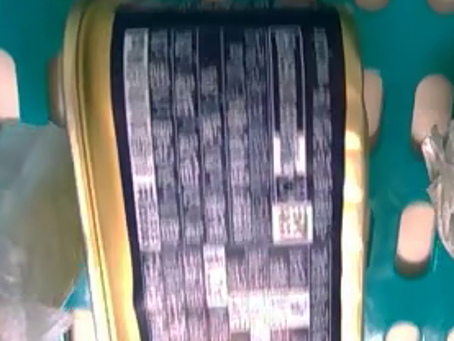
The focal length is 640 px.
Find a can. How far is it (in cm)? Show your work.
Pixel: (217, 122)
Edge pixels: (84, 236), (366, 195)
Apparent size = √((366 - 84)² + (236 - 195)²) = 285 px
Real size ≈ 4.8 cm
Depth = focal length × real size / apparent size = 640 × 4.8 / 285 = 10.8 cm
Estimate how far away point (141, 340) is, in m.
0.114
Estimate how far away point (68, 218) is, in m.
0.115
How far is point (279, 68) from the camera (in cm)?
10.3
